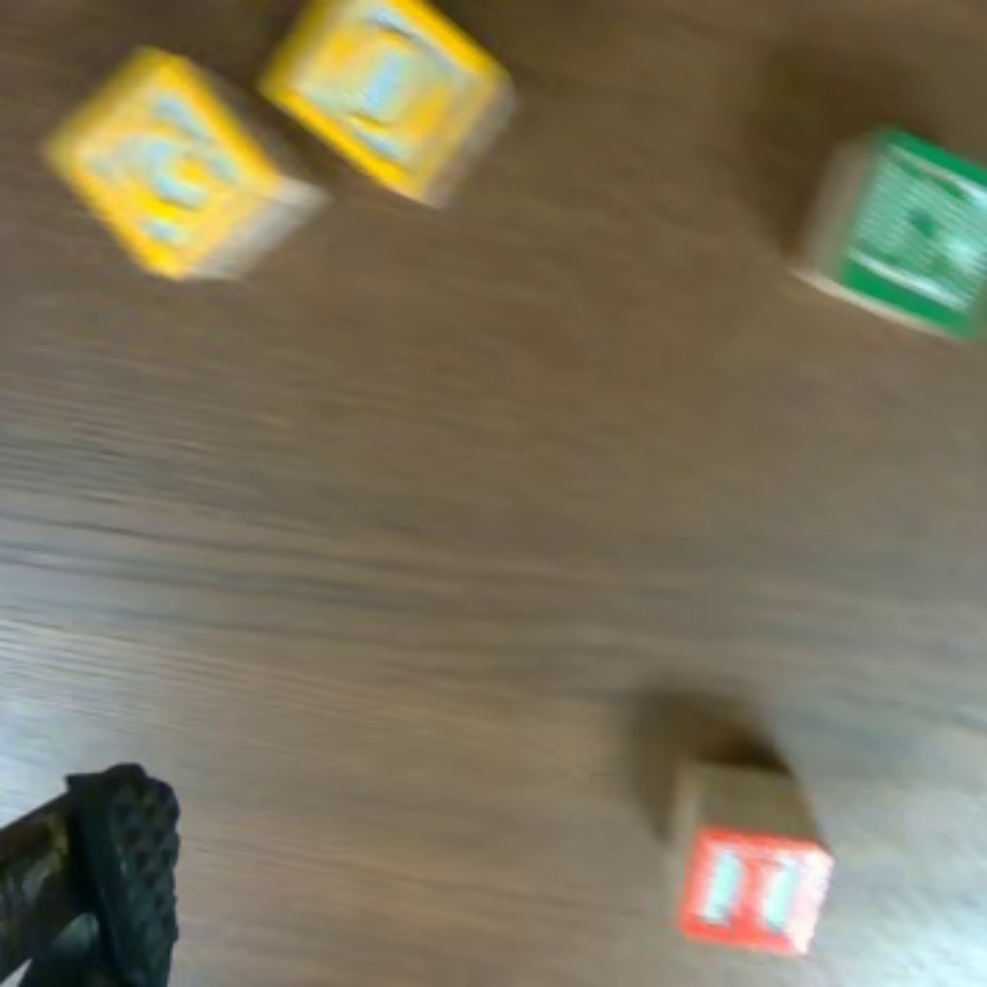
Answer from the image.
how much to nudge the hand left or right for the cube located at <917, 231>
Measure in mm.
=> 63 millimeters to the right
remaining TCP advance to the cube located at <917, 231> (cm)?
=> Around 10.8 centimeters
